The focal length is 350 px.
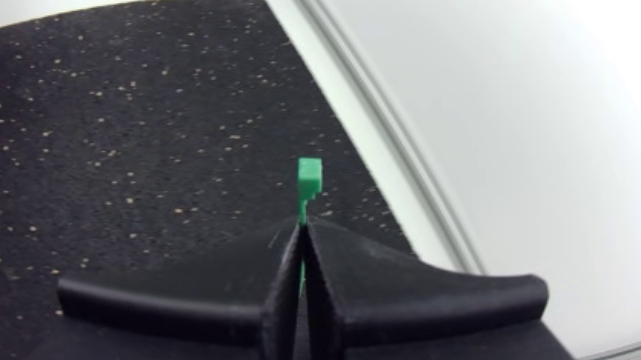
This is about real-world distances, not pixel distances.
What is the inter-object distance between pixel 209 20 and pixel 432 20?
37.6cm

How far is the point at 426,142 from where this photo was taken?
624mm

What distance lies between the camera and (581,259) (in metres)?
0.462

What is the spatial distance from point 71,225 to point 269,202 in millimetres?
251

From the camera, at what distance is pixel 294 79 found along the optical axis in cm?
56.0

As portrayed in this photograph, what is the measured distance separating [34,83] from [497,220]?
747mm

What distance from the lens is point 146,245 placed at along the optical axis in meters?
0.352

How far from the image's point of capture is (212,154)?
43.7 centimetres

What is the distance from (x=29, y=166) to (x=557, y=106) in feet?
2.306

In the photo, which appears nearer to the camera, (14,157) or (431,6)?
(14,157)

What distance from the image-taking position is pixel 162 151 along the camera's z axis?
15.73 inches

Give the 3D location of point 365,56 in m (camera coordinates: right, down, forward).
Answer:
(0.088, -0.238, 0.646)

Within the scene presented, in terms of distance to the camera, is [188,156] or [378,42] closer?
[188,156]

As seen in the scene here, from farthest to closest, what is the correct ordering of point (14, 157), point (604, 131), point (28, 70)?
point (604, 131), point (28, 70), point (14, 157)

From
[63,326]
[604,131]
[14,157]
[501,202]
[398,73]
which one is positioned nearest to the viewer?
[63,326]

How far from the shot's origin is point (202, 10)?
51.3cm

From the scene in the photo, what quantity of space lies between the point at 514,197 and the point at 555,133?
0.442 ft

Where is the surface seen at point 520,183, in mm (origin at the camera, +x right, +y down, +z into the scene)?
(331, 16, 514)

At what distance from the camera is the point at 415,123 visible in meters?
0.627

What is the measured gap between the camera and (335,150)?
548mm

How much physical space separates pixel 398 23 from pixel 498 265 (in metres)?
0.486

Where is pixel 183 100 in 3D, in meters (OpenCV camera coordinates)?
(-0.185, -0.104, 0.439)

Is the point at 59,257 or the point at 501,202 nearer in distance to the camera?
the point at 59,257
